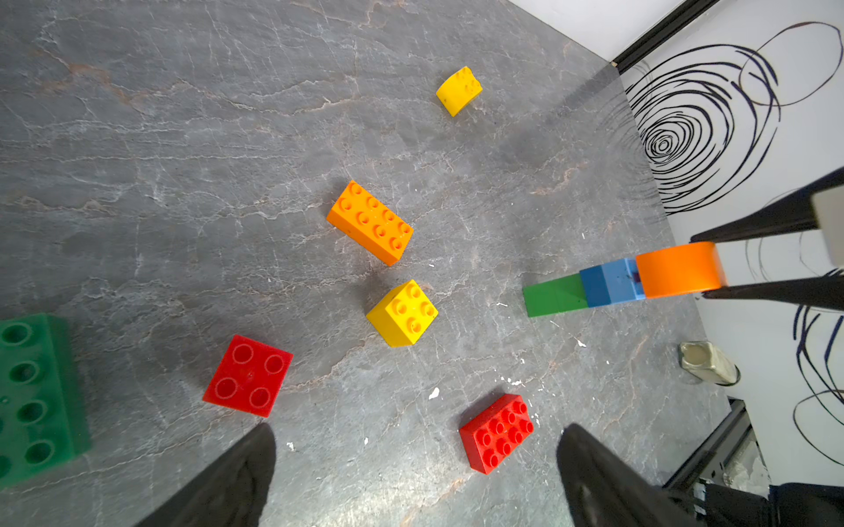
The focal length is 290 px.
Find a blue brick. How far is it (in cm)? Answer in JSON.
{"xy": [593, 279], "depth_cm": 25.0}
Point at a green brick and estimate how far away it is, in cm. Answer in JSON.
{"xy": [552, 297], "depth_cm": 29.6}
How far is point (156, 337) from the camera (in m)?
0.165
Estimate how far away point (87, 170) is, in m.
0.167
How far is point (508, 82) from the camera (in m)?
0.422
